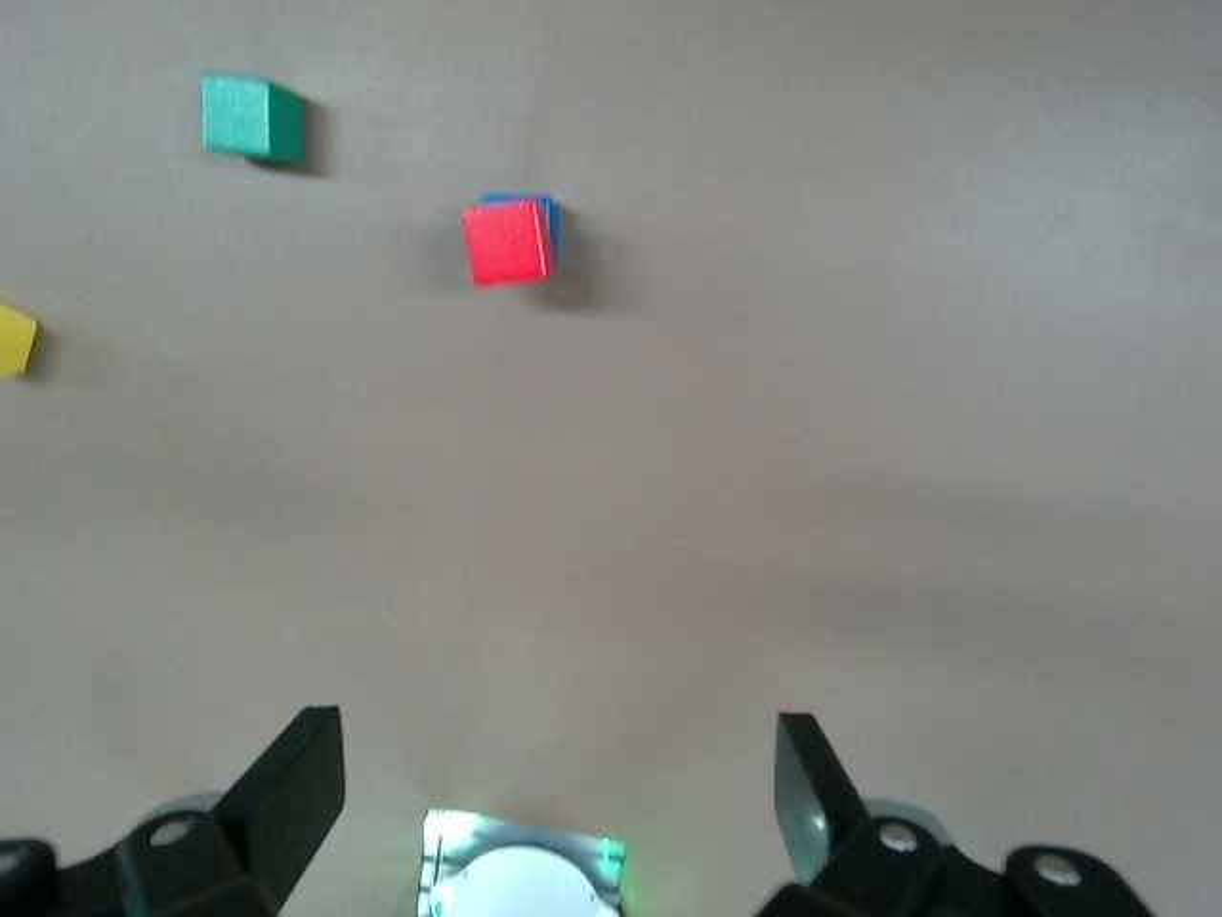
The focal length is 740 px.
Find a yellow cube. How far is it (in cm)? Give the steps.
Position in the image: (16, 341)
Endpoints: (20, 310), (20, 375)
Apparent size = 375 - 310 = 65 px
Real size: about 5.3 cm
Distance from the camera = focal length * real size / apparent size = 740 * 5.3 / 65 = 60.3 cm
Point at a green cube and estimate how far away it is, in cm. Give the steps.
Position in the image: (252, 119)
Endpoints: (249, 158), (257, 77)
Apparent size = sqrt((257 - 249)^2 + (158 - 77)^2) = 81 px
Real size: about 5.4 cm
Distance from the camera = focal length * real size / apparent size = 740 * 5.4 / 81 = 49.3 cm
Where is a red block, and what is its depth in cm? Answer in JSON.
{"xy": [506, 241], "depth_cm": 48.2}
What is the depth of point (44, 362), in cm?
61.5
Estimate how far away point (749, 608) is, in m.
0.638
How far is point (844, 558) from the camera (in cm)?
62.1
